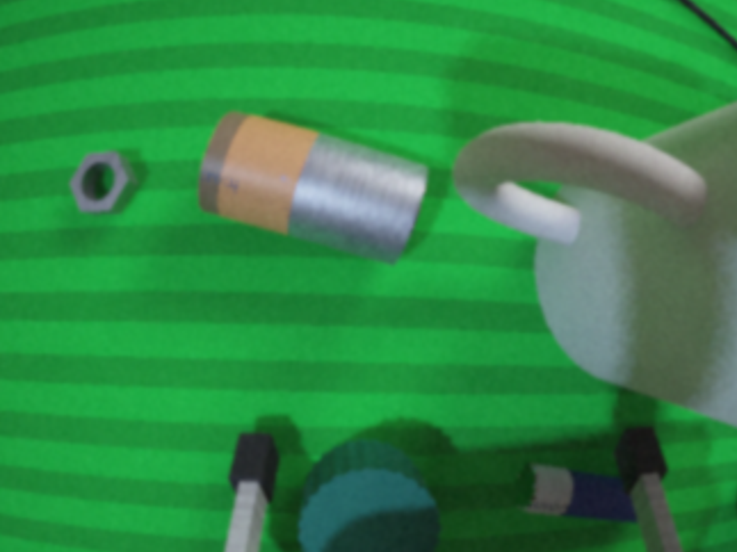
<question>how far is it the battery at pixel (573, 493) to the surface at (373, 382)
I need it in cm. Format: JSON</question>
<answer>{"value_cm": 6.6}</answer>
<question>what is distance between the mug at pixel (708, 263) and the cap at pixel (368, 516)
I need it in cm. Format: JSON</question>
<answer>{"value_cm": 9.2}</answer>
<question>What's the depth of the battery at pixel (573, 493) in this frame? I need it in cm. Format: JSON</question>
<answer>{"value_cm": 12.3}</answer>
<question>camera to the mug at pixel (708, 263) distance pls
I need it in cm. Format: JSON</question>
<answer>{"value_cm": 6.6}</answer>
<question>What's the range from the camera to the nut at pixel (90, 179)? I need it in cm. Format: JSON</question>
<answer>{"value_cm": 12.6}</answer>
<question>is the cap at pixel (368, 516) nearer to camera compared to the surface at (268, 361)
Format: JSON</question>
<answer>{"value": true}</answer>
